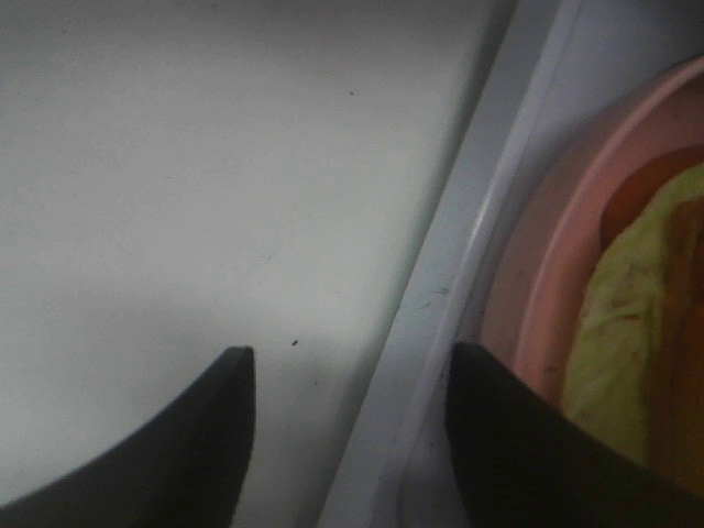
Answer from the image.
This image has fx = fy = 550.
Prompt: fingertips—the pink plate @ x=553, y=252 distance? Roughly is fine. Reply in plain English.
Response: Straight-line range from the fingertips to the pink plate: 73 millimeters.

